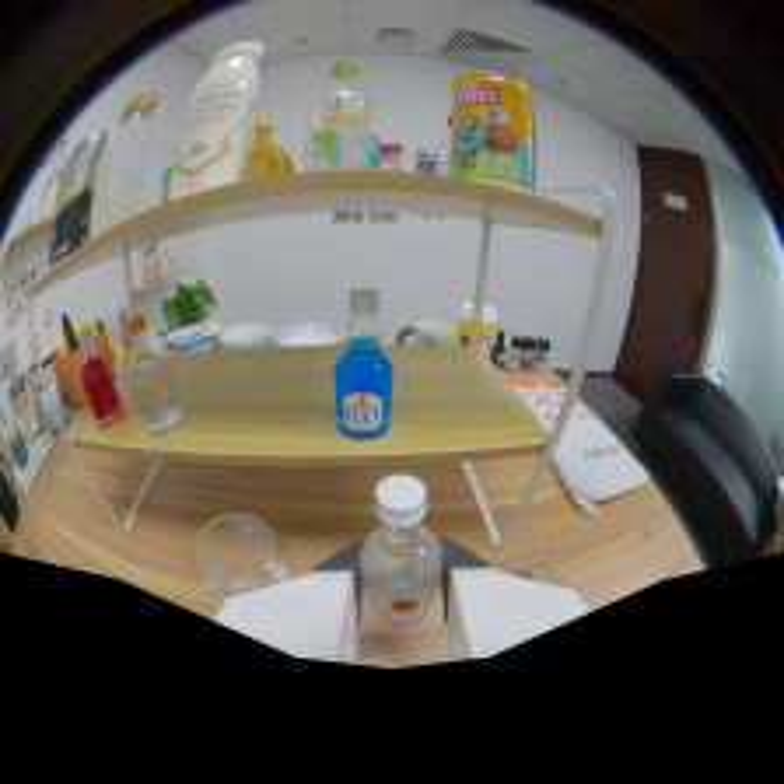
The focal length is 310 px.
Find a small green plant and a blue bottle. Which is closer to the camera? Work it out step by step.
Small green plant: pixel (194, 302), depth ≈ 115.1 cm
Blue bottle: pixel (362, 372), depth ≈ 18.9 cm
Comparison: 18.9 < 115.1
Closer: blue bottle
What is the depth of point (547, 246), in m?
1.828
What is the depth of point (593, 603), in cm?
21.5
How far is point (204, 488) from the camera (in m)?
0.345
